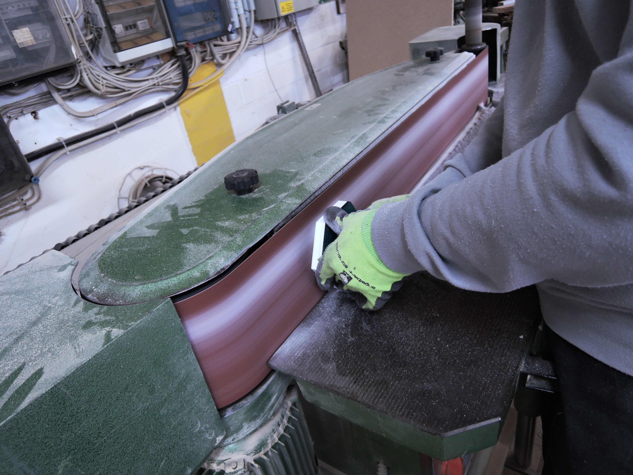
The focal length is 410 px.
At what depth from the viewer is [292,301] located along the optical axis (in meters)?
0.71

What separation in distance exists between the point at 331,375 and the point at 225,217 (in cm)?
30

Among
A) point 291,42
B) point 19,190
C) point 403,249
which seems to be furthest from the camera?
point 291,42

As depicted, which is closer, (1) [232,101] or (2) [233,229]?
(2) [233,229]

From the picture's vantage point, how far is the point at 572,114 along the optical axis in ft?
1.40

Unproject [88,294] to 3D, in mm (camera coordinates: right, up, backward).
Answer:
(-310, -78, -555)

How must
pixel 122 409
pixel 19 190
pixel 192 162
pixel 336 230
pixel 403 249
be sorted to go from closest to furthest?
pixel 122 409, pixel 403 249, pixel 336 230, pixel 19 190, pixel 192 162

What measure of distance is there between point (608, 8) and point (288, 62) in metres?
3.17

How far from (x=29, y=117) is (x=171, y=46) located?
87 cm

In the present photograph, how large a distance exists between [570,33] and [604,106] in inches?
7.3

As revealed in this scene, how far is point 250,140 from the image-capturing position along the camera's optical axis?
1.00 meters

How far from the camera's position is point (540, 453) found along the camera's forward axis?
136 cm

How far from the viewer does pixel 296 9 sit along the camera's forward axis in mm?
3023

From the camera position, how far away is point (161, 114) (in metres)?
2.54

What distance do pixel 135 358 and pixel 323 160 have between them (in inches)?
19.6

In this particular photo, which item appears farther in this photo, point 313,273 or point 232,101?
point 232,101

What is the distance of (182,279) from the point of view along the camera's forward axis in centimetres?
54

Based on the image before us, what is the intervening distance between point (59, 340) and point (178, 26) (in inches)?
93.6

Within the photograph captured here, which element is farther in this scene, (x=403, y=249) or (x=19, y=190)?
(x=19, y=190)

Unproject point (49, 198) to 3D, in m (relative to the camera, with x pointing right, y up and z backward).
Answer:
(-1.37, 0.20, -2.10)

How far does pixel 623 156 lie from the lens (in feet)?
1.19

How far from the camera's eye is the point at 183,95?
261 cm

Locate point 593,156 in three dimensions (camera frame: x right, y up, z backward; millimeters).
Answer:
(265, 77, -389)
